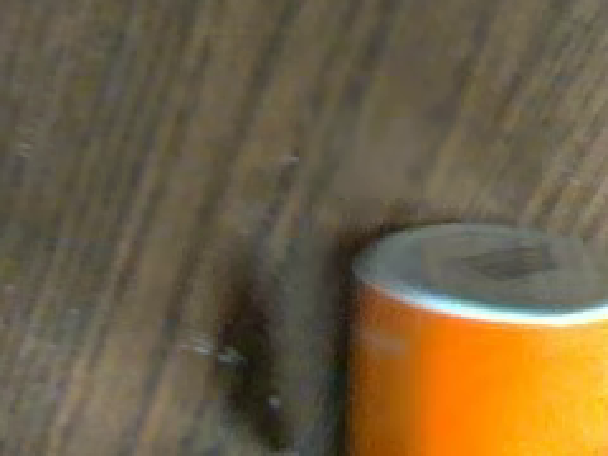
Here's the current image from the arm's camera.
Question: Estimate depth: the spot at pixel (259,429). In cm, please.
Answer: 10.7 cm from the camera.

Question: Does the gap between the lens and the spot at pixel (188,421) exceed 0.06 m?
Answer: yes

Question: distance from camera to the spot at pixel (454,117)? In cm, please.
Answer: About 9.0 cm from the camera.

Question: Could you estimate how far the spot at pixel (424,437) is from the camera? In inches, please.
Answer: 3.1 in or so.

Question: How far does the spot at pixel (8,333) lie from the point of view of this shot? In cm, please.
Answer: Roughly 11.1 cm from the viewpoint.

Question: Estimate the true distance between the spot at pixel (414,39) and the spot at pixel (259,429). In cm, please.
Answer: That's roughly 5.3 cm.

